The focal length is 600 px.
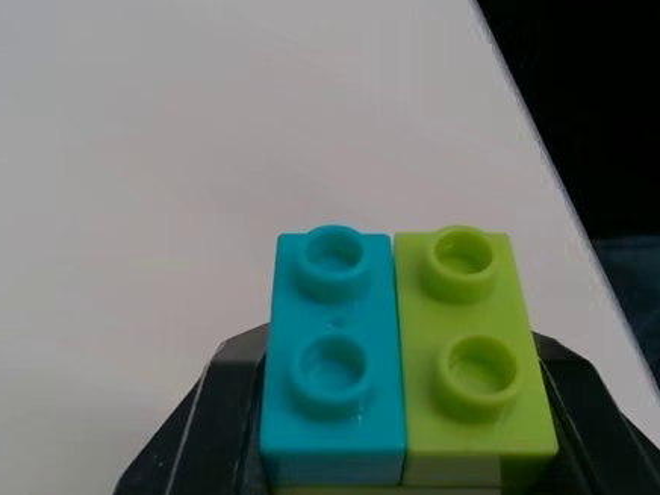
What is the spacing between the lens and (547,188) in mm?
220

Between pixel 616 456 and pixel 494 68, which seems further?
pixel 494 68

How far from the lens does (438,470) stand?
0.066 meters

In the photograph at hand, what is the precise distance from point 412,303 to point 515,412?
18mm

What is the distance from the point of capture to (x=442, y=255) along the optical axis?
0.080 meters

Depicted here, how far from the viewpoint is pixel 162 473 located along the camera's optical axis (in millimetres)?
60

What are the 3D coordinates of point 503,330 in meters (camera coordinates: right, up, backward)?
(0.021, -0.010, -0.072)

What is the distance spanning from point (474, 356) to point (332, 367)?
0.017 metres

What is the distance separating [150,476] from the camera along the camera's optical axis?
0.196 feet

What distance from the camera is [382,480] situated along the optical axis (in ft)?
0.223

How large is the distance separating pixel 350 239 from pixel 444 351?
0.021 m

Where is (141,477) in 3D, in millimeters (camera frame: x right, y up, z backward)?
(-20, -24, -60)

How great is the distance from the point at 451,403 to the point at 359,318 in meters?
0.016

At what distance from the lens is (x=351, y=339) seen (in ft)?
0.219

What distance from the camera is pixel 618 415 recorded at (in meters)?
0.065

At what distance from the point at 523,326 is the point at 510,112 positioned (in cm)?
18.9

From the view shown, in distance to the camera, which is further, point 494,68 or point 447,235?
point 494,68

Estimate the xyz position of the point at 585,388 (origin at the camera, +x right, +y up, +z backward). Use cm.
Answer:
(3.1, -1.7, -7.0)

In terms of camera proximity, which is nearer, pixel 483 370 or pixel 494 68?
pixel 483 370

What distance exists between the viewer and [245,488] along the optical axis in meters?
0.059
